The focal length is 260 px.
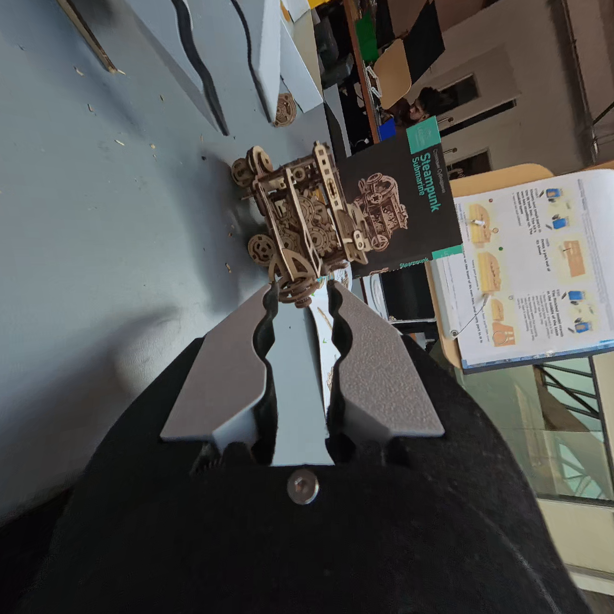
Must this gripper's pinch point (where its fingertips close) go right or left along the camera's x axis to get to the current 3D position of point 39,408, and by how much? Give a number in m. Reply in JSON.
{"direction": "left", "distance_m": 0.091}

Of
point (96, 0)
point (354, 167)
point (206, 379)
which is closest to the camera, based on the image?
point (206, 379)

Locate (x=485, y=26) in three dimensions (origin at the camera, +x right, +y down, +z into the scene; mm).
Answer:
(2573, -4042, 3710)

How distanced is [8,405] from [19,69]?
127 mm

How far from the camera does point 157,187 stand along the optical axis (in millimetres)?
146

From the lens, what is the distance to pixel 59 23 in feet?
0.382

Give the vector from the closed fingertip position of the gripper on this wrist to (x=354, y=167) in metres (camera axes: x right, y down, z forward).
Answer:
(0.079, -0.213, 0.265)

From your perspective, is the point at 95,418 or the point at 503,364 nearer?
the point at 95,418

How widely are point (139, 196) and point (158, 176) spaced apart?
0.021 meters

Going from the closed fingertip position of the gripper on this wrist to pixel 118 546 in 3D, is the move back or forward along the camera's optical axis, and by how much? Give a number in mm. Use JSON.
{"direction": "back", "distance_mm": 110}

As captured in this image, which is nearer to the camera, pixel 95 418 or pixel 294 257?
pixel 95 418

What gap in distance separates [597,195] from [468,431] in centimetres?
61.2

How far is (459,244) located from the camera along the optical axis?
0.353 meters

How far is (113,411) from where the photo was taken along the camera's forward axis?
108 millimetres

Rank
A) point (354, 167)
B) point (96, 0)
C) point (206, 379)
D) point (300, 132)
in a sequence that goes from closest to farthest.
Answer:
point (206, 379), point (96, 0), point (300, 132), point (354, 167)

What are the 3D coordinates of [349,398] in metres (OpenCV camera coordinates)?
(0.012, 0.026, 0.072)

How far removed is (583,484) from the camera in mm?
3420

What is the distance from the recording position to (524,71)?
352.1 centimetres

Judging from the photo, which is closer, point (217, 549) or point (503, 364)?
point (217, 549)

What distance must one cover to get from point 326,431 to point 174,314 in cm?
20.2

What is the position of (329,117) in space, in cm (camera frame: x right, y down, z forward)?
(4.6, -39.0, 53.0)

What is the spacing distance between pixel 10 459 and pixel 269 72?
0.188 m

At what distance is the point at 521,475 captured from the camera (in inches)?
2.18

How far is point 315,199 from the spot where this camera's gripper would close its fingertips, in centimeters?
6.9

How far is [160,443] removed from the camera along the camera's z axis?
0.062 meters

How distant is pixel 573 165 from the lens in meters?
3.387

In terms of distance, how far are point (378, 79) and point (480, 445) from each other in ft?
8.221
